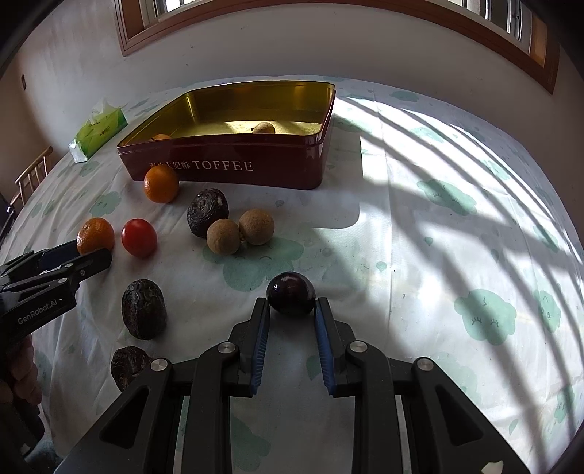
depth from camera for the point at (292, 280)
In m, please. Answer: about 0.113 m
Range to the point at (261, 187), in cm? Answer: about 19.0 cm
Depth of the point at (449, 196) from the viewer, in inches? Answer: about 7.0 in
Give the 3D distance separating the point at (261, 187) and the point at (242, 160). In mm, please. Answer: about 30 mm
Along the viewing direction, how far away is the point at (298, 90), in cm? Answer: about 25.7 cm
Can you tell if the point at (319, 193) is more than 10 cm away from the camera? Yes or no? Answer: yes
